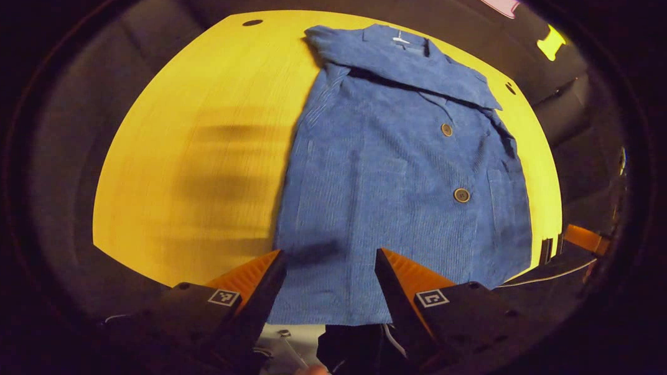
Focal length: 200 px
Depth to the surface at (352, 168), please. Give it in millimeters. 204 millimeters from the camera.
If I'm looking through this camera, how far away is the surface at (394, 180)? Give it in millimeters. I'd say 204 millimeters.
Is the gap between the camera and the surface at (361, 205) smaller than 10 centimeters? No
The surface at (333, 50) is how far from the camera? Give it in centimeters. Depth: 24.2 centimeters.
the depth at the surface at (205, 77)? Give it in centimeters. Roughly 23.0 centimeters.
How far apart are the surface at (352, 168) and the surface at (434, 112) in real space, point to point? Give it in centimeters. Roughly 17.1 centimeters.
